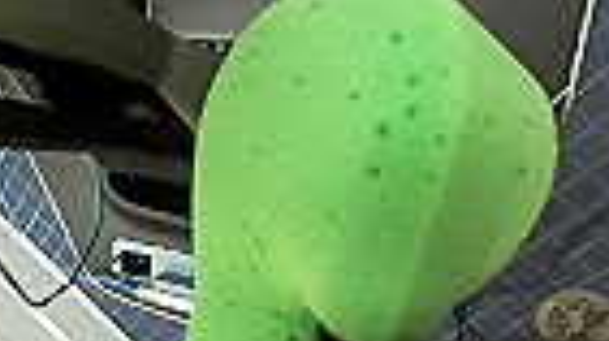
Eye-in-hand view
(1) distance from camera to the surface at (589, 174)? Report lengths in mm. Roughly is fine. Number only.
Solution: 388
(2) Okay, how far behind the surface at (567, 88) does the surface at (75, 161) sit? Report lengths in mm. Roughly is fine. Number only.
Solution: 104
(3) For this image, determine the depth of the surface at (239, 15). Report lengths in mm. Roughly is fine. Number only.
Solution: 393
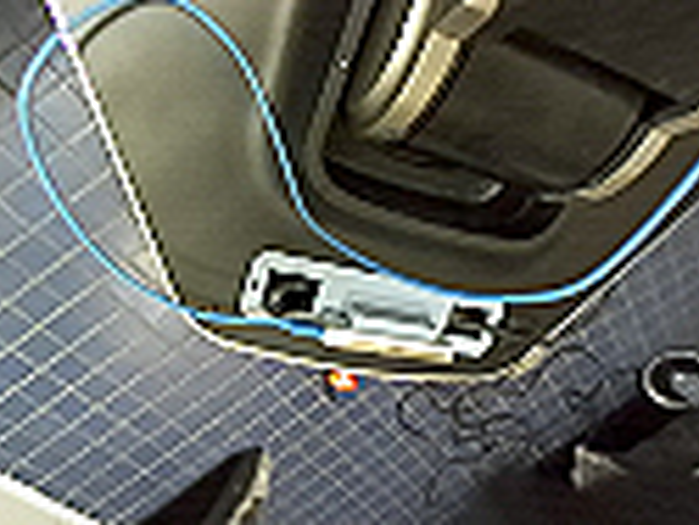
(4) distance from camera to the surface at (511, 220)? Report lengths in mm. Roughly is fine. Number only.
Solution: 411
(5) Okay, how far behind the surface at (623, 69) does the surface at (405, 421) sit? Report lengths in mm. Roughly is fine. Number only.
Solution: 701
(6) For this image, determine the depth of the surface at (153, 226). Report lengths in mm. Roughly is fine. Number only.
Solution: 317
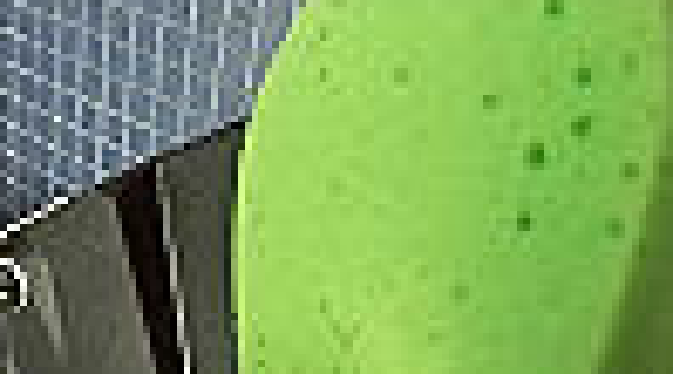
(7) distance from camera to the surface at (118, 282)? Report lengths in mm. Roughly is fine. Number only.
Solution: 535
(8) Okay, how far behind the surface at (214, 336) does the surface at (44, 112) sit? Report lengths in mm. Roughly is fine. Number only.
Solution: 481
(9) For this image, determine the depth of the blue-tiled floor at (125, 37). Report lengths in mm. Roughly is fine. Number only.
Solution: 865
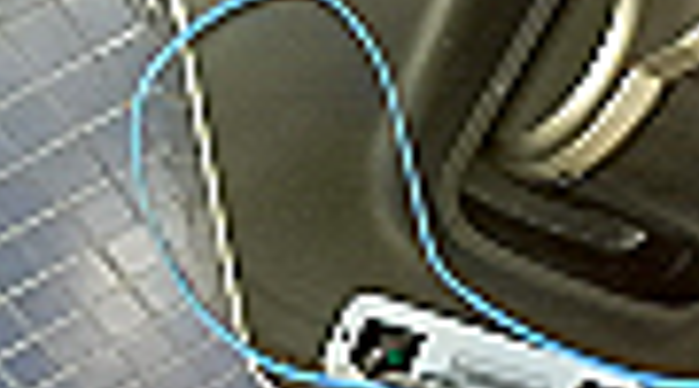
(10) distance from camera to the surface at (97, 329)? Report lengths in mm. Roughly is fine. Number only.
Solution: 728
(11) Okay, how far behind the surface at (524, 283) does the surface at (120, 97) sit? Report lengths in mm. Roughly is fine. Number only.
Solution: 252
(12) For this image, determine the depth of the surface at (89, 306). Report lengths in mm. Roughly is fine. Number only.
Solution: 717
